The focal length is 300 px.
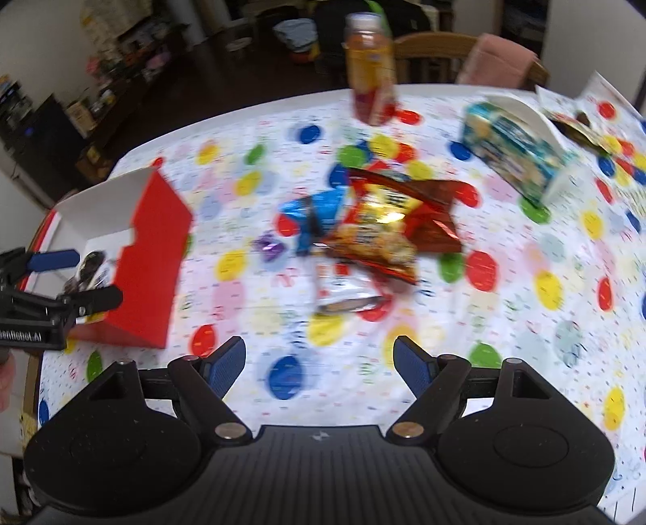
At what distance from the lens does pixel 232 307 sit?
33.8 centimetres

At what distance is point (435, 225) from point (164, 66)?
3.935 meters

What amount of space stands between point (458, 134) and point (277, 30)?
2.390 meters

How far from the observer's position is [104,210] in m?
0.403

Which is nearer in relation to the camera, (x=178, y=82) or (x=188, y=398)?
(x=188, y=398)

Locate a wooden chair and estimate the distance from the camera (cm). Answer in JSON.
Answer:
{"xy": [436, 53], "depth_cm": 61.7}

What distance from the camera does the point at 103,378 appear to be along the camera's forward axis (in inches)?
2.73

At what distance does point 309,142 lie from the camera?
45.0 cm

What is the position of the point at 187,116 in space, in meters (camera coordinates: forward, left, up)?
(2.055, 1.059, 1.228)

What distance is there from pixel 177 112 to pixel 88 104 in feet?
3.291

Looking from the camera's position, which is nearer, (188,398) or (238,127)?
(188,398)

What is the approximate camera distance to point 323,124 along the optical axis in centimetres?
46.8

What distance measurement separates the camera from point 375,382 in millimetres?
271

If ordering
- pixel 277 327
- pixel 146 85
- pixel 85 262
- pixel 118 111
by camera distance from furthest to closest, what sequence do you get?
pixel 146 85 > pixel 118 111 > pixel 85 262 > pixel 277 327

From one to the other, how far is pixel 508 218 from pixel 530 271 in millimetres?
77

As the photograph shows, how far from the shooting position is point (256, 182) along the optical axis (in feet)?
1.407

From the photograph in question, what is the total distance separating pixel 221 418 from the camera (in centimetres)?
6.1

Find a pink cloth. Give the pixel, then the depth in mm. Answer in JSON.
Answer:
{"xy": [497, 61], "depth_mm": 552}

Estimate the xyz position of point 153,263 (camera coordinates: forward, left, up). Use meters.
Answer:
(0.324, 0.197, 0.007)
